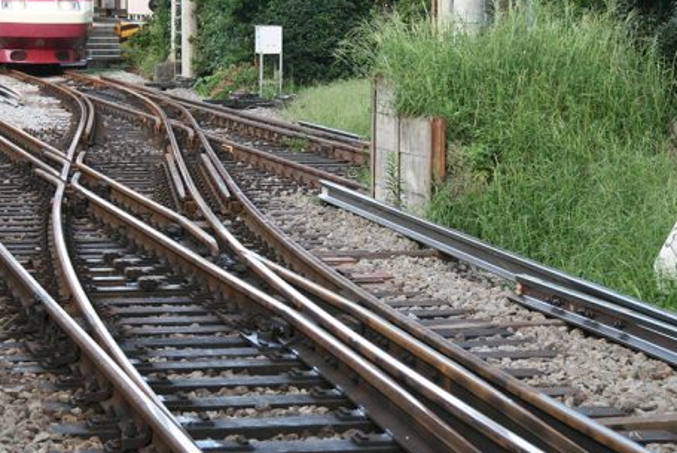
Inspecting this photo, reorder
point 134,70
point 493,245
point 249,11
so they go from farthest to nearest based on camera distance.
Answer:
point 134,70
point 249,11
point 493,245

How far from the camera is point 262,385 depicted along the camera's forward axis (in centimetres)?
739

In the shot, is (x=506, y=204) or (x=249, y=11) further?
(x=249, y=11)

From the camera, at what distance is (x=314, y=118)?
851 inches

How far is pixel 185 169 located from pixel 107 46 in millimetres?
25025

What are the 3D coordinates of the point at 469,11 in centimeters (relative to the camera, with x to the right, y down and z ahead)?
(127, -208, 1446)

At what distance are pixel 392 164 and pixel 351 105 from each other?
878 cm

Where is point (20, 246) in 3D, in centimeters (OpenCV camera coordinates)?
(-240, 15, 1130)

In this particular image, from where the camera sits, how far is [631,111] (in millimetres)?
12626

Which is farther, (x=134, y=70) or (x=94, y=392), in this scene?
(x=134, y=70)

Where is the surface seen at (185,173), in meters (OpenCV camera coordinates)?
(-1.53, -0.53, 14.96)

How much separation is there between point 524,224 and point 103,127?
11085mm

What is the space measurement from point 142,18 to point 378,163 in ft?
110

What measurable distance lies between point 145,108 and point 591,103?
12.8 m

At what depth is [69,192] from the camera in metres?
13.8

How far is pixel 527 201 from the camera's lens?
38.3 ft

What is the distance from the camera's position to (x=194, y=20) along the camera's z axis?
3156 cm

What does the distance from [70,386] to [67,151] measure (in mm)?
10586

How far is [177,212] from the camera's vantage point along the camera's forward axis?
13.0 metres

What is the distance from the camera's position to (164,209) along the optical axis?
12405mm

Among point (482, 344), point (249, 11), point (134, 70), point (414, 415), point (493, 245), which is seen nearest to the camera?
point (414, 415)

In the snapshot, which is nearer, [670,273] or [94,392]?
[94,392]

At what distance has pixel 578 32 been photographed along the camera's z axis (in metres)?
13.1
